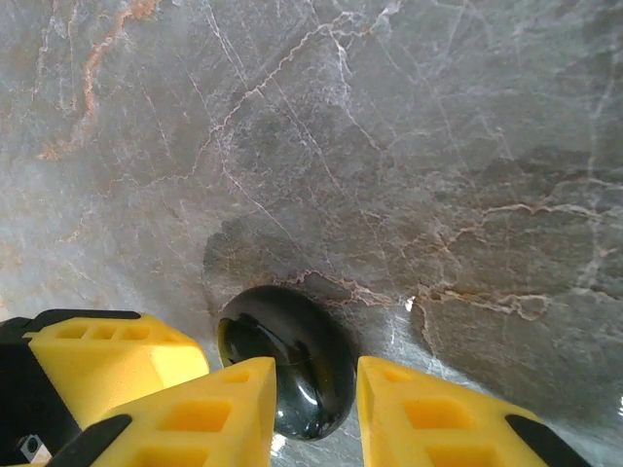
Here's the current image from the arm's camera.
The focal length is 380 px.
In camera coordinates, the spot at (111, 303) has a depth of 23.7 cm.
By my estimate, the spot at (260, 92) is 9.9 cm from the camera.
Seen from the camera, the spot at (405, 277) lies at a depth of 9.1 cm.
Between the spot at (189, 129) and the spot at (479, 74), the one lying at greater depth is the spot at (189, 129).
Out of the spot at (468, 53) and the spot at (248, 295), the one further from the camera is the spot at (248, 295).
